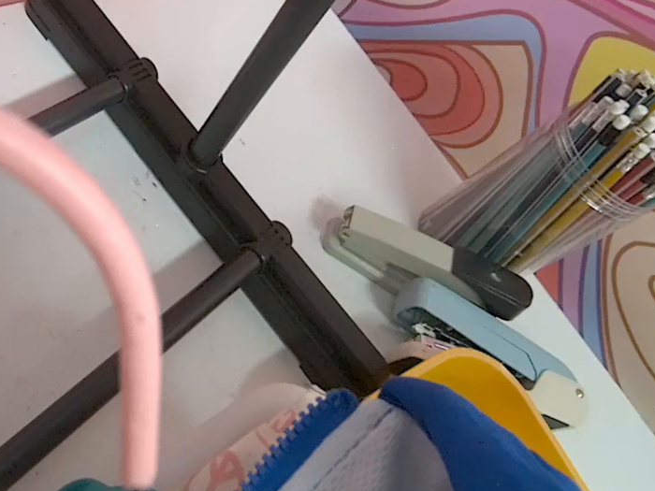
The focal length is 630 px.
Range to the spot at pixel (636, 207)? Approx. 19.4 in
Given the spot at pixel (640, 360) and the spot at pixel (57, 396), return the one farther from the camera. The spot at pixel (640, 360)
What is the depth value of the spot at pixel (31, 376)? Approx. 13.9 in
